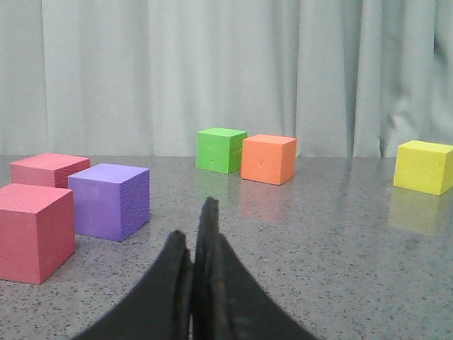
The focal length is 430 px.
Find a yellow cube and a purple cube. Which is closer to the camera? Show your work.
Yellow cube: pixel (425, 166), depth ≈ 58.5 cm
Purple cube: pixel (111, 200), depth ≈ 41.1 cm
Compare the depths: 41.1 < 58.5
Closer: purple cube
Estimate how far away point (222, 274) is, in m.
0.09
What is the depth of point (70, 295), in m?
0.33
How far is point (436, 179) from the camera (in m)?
0.58
